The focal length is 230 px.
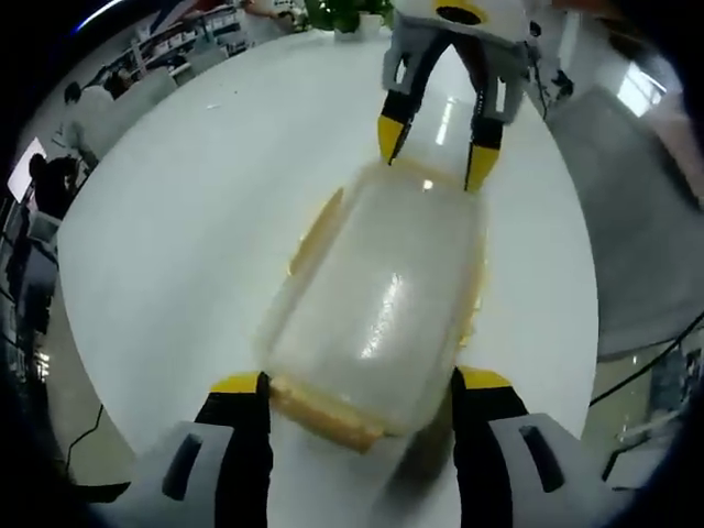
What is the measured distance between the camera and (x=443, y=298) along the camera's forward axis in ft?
0.457

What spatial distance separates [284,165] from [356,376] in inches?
7.33

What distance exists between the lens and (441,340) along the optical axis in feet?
0.419

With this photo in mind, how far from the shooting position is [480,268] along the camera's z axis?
148 mm

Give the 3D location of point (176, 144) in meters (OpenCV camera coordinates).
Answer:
(-0.292, -0.191, 0.249)

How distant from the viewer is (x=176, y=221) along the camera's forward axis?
0.571 feet

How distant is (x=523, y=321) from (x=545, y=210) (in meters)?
0.126

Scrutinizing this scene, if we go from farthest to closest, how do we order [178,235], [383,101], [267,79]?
[267,79], [383,101], [178,235]

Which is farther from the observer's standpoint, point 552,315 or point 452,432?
point 552,315

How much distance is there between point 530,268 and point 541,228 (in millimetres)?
53

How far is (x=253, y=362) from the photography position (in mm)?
123

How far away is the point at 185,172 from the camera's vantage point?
20.8 centimetres

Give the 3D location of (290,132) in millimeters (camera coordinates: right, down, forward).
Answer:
(-76, -147, 223)

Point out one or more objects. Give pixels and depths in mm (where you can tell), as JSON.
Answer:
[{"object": "white table", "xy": [186, 231], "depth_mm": 168}, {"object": "clear food container", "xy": [374, 314]}]

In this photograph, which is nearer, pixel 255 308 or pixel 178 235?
pixel 255 308

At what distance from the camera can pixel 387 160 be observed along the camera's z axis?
171mm

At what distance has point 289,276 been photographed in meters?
0.147

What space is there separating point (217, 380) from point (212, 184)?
0.182 m
